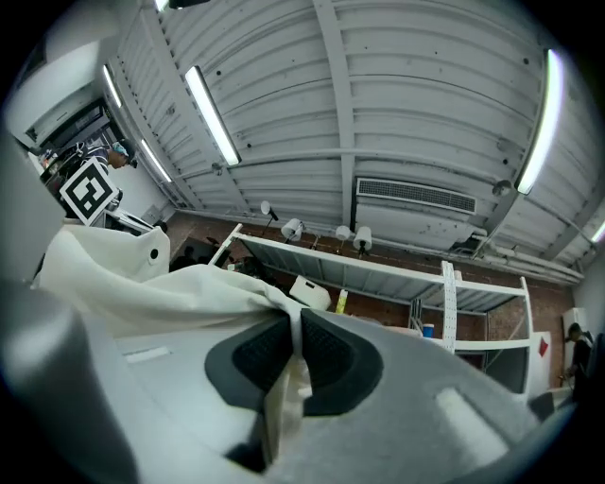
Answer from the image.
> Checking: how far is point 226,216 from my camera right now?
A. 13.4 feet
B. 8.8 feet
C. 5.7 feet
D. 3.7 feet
B
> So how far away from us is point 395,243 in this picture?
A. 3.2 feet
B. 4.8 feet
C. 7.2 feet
B
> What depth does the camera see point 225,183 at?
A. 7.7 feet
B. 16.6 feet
A
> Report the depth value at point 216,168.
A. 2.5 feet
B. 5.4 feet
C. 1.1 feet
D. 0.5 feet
B
